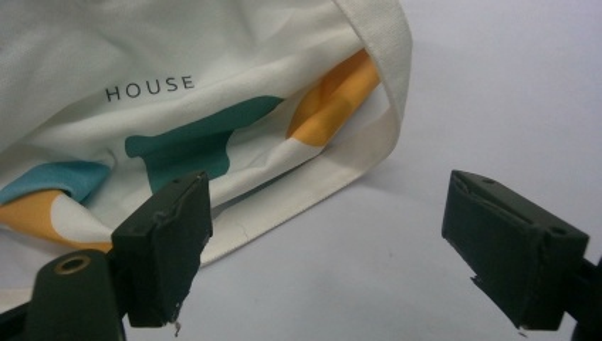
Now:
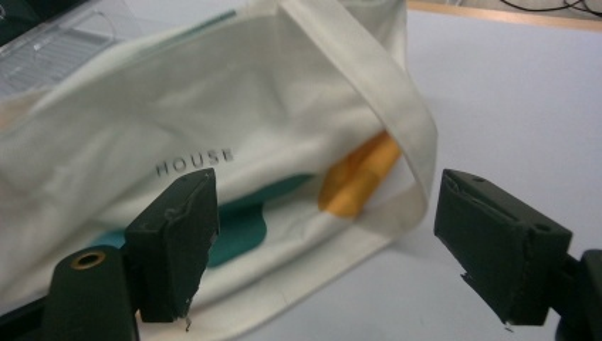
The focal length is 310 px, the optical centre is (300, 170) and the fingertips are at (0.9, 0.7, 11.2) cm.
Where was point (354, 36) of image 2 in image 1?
out of view
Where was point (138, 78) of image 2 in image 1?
out of view
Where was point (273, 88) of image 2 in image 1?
[239, 9]
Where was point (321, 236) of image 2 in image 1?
[286, 165]
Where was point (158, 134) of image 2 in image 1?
[106, 49]
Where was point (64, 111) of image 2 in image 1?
out of view
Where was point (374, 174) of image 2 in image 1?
[347, 101]
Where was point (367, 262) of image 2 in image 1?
[335, 195]
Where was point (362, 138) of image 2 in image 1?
[335, 58]
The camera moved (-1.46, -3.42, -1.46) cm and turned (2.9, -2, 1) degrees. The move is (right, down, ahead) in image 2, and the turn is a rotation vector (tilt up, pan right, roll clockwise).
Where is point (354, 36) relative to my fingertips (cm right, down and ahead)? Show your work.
Same point in image 1: out of view, so can't triangulate
Depth ≈ 15.6 cm
Right of the camera = (x - centre x) * depth / focal length = (354 - 300) * 15.6 / 310 = 2.7 cm
Down from the camera = (y - centre y) * depth / focal length = (36 - 170) * 15.6 / 310 = -6.7 cm
From the fingertips = (right, down, depth) - fingertips = (2.7, -6.7, 15.6) - (0.9, 0.7, 11.2) = (1.8, -7.4, 4.4) cm
Would closing now pinch that exact spot? no
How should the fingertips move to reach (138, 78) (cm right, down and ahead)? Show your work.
Same point in image 1: out of view, so can't triangulate
Depth ≈ 16.6 cm
Right of the camera = (x - centre x) * depth / focal length = (138 - 300) * 16.6 / 310 = -8.7 cm
Down from the camera = (y - centre y) * depth / focal length = (78 - 170) * 16.6 / 310 = -4.9 cm
From the fingertips = (right, down, depth) - fingertips = (-8.7, -4.9, 16.6) - (0.9, 0.7, 11.2) = (-9.6, -5.6, 5.4) cm
Would closing now pinch that exact spot? no
